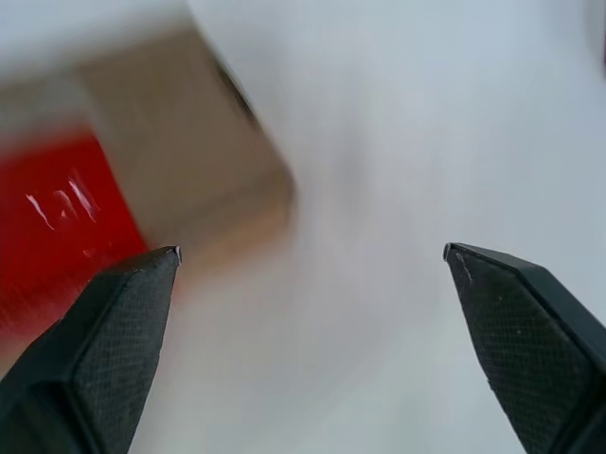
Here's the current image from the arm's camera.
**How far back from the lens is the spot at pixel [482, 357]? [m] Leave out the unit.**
0.084

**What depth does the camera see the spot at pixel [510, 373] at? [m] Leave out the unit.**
0.073

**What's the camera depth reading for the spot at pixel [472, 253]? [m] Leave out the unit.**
0.090

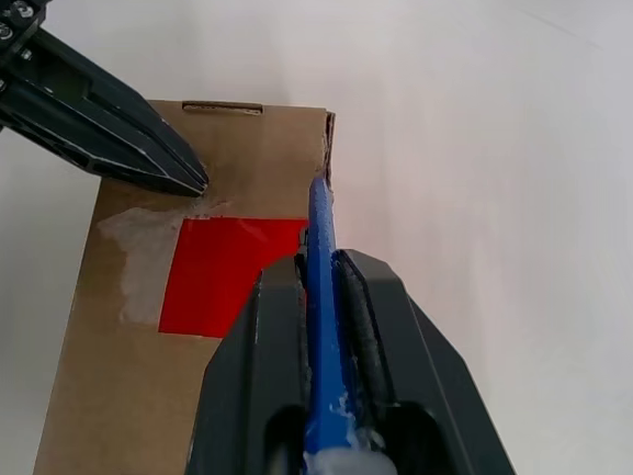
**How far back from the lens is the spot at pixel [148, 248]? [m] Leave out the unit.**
0.161

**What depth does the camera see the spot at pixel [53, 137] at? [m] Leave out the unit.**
0.135

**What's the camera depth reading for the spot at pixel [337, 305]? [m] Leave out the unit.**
0.076

